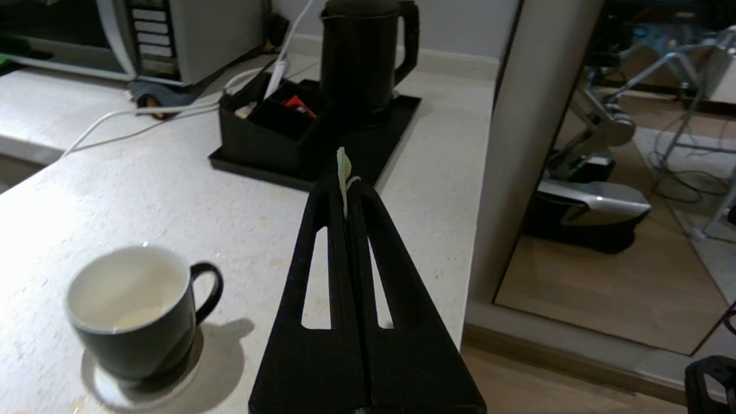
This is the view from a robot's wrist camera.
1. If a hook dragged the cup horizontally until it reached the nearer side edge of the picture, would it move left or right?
left
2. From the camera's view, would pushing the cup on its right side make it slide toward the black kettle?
no
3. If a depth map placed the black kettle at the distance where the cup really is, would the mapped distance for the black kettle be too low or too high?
too low
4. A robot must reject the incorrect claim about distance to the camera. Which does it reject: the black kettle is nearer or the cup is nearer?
the black kettle is nearer
